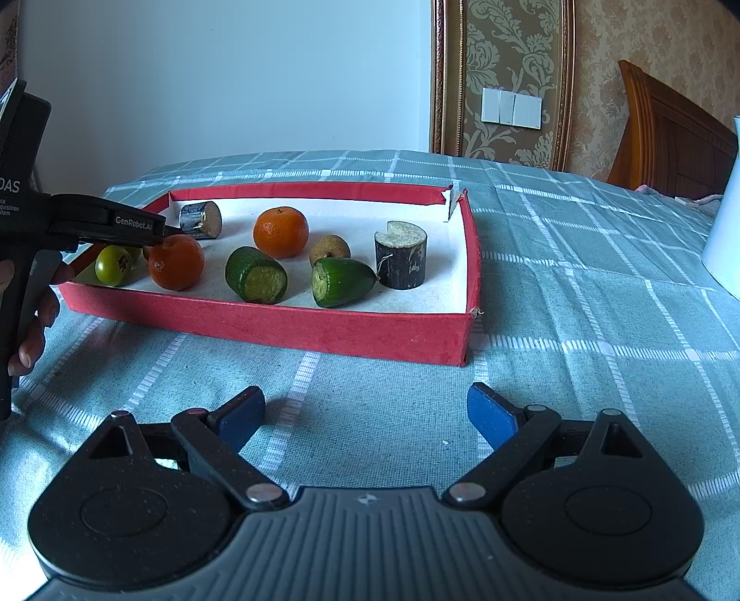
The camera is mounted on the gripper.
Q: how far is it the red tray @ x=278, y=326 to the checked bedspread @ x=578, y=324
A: ~19.0cm.
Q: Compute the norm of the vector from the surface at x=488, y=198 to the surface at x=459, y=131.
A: ~46.4cm.
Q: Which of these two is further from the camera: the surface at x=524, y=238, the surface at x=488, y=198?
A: The surface at x=488, y=198.
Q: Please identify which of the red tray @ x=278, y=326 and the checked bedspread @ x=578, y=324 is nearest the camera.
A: The red tray.
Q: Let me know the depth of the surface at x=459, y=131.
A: ~74.0cm.
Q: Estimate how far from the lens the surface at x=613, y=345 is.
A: ~18.4cm.
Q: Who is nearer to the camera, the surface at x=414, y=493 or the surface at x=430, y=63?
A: The surface at x=414, y=493.
